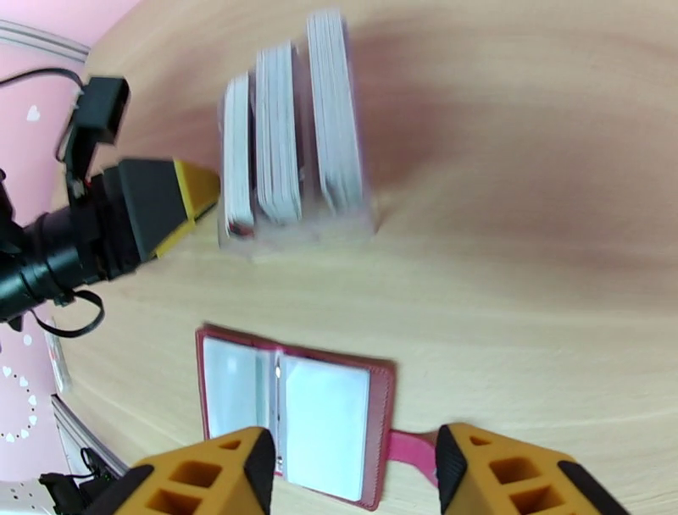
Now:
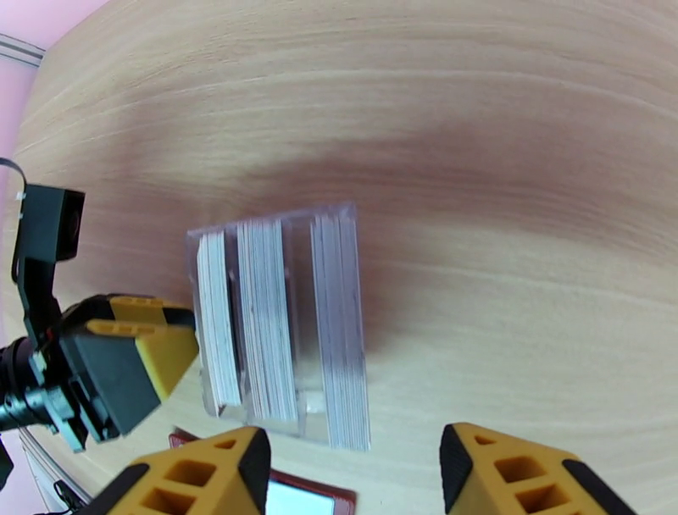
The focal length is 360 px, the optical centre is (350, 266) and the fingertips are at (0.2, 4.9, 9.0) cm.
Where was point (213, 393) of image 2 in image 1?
[225, 211]
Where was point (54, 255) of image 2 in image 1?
[104, 122]
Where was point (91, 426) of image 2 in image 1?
[112, 256]
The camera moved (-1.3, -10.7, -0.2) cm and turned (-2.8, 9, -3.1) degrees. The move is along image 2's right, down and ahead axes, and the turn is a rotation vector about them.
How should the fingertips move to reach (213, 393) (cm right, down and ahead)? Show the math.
In image 1: (225, 211)
Lens distortion: too large to triangulate
Depth by eye ≈ 15.7 cm
Right of the camera ≈ -6.7 cm
Down from the camera ≈ 6.2 cm
From the fingertips = (right, down, depth) − fingertips = (-6.7, 6.2, 15.7) − (0.2, 4.9, 9.0) = (-6.9, 1.3, 6.7) cm
Would closing now pinch that exact spot? no
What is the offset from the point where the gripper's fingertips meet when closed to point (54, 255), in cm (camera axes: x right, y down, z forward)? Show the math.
In image 1: (104, 122)
Lens distortion: too large to triangulate
Depth by eye ≈ 13.7 cm
Right of the camera ≈ -15.8 cm
Down from the camera ≈ -0.6 cm
From the fingertips = (right, down, depth) − fingertips = (-15.8, -0.6, 13.7) − (0.2, 4.9, 9.0) = (-16.0, -5.5, 4.7) cm
Would closing now pinch that exact spot? no
